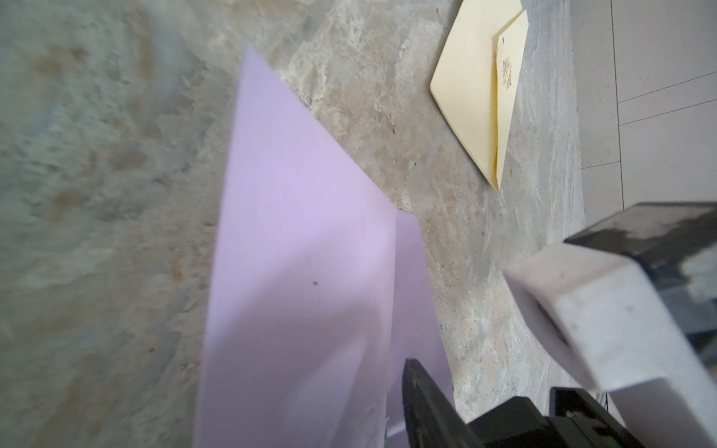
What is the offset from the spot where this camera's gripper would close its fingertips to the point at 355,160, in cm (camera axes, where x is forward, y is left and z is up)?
(3.1, -0.5, 8.7)

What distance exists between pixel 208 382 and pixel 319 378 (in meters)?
0.041

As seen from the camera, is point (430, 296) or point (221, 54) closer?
point (221, 54)

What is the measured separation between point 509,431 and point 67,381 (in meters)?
0.152

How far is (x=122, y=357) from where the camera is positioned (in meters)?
0.070

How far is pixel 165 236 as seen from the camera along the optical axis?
0.253 ft

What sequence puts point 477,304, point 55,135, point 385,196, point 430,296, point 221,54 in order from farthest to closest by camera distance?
1. point 477,304
2. point 430,296
3. point 385,196
4. point 221,54
5. point 55,135

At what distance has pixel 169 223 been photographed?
3.06 inches

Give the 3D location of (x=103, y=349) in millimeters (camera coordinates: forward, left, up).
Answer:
(68, 66, -28)

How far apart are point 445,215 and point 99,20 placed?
0.178m

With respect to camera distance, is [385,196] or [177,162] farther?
[385,196]

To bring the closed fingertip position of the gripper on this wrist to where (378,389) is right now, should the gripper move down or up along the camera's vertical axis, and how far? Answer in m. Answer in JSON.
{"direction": "down", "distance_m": 0.018}

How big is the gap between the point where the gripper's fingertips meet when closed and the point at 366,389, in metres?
0.030

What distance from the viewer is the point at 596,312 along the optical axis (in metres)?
0.063

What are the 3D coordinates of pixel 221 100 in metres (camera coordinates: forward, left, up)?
(0.088, 0.044, 0.045)

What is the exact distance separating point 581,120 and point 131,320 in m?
0.723

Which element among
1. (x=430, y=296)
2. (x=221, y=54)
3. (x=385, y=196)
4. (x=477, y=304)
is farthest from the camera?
(x=477, y=304)

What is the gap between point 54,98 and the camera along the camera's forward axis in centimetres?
6.4

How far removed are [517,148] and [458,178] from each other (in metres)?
0.130

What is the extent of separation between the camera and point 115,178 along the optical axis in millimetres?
71

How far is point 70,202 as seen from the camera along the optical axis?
6.5 cm

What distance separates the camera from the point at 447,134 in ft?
0.586

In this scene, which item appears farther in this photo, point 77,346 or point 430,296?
point 430,296

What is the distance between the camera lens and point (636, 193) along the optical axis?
458 mm

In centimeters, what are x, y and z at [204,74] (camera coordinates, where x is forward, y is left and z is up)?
(8.5, 4.8, 5.2)

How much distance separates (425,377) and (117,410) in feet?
0.306

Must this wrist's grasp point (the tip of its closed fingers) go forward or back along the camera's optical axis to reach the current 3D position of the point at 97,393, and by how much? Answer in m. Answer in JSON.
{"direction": "back", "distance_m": 0.027}
